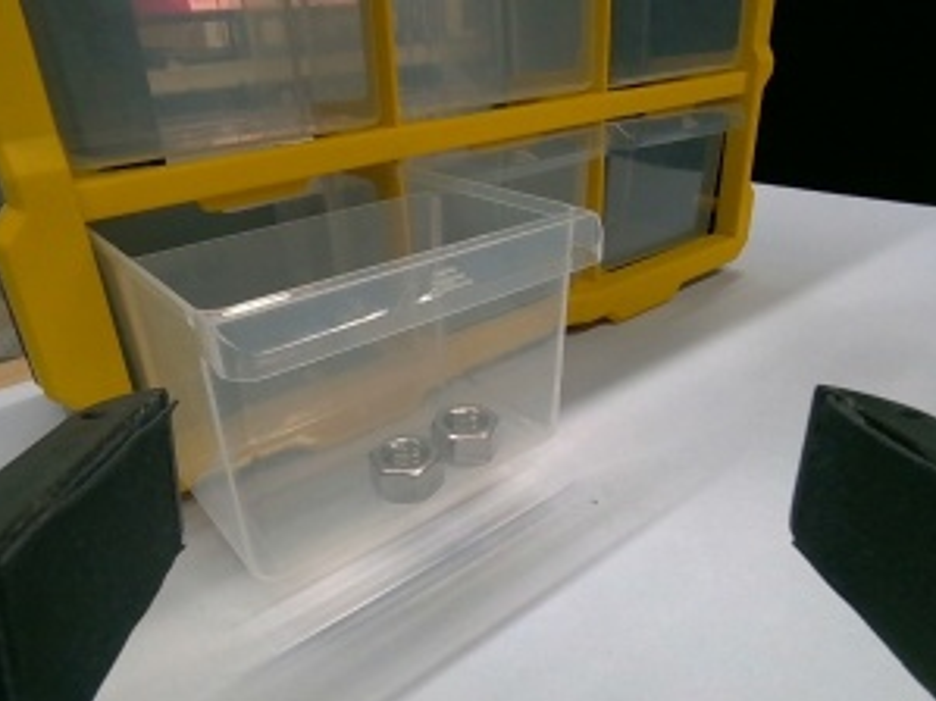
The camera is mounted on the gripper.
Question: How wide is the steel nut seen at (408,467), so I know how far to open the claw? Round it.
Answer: Roughly 2 cm

